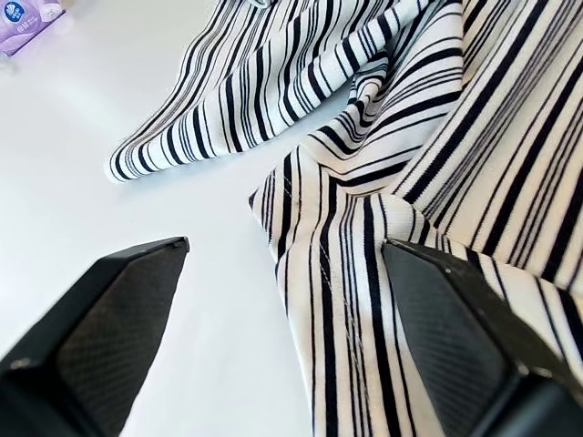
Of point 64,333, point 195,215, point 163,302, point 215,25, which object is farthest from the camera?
point 215,25

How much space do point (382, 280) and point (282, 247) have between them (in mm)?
43

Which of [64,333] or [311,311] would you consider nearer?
[64,333]

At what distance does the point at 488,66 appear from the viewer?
0.132 m

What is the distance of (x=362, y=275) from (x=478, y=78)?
4.48 inches

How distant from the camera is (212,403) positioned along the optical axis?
0.384ft

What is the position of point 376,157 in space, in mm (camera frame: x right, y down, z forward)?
(39, -36, 130)

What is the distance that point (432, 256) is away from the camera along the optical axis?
0.073 meters

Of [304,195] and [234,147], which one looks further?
[234,147]

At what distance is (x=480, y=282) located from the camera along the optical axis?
6.3cm

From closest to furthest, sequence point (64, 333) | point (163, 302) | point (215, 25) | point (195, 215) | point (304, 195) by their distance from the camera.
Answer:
1. point (64, 333)
2. point (163, 302)
3. point (304, 195)
4. point (195, 215)
5. point (215, 25)

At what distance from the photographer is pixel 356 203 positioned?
0.367 ft

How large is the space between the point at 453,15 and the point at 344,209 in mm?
117

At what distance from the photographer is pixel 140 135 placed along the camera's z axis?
21.5 centimetres

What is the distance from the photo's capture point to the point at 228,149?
0.183 m

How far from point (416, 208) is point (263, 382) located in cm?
9.7

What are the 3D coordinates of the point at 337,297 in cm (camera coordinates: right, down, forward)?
(1.6, 2.3, 10.0)

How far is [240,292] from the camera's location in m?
0.136

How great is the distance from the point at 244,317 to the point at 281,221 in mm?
48

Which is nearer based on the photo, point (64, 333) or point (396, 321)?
point (64, 333)

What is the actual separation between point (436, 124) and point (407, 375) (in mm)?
107

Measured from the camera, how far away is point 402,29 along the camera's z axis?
0.497 feet

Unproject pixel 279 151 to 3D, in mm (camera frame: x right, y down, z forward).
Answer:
(-9, -51, 170)
